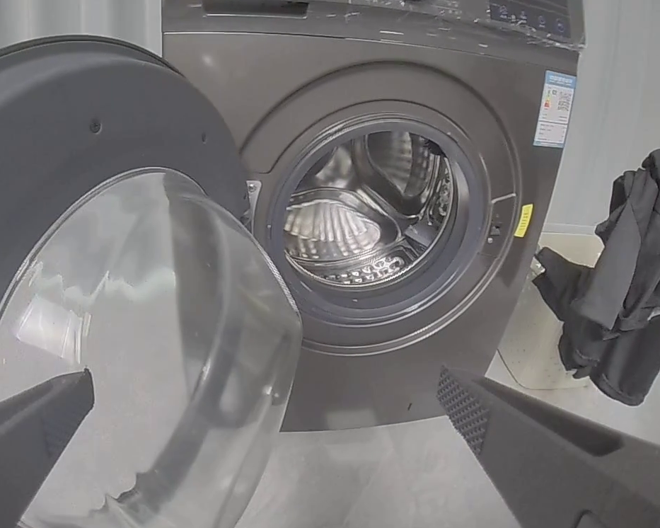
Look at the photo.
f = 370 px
Please report the distance between the lens and pixel <562, 65>. 17.9 inches
For the log: distance between pixel <81, 273> and pixel <193, 46>? 12.1 inches
Is pixel <26, 146> more remote from the camera than pixel <276, 68>? Return a boolean. False
How far is pixel <508, 135> from pixel <276, 68>? 13.6 inches
How far off is pixel <193, 46> from whoever took this picture? 13.7 inches
By what amount is pixel <531, 76> deeper than pixel <81, 273>? 10.9 inches
